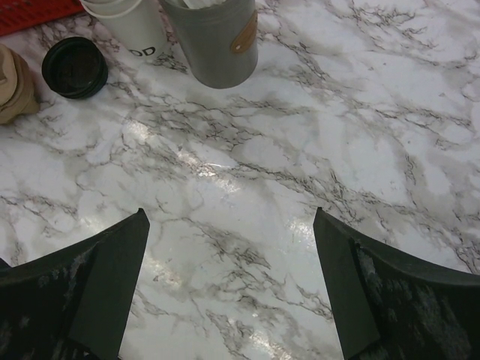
Checking: how far is the black lid from my camera right now in inches? A rough figure will do. Digits only.
=> 18
How should I move, left or right, to get my gripper in line with the black lid?
=> left
lateral delta fingertips to the cup at (137, 26)
Use inches. A rough figure will do. Digits only. Positive means right.
=> -5
Would the hand remain short of the cup at (137, 26) following a 30in forward move along its axis? True or false?
=> false
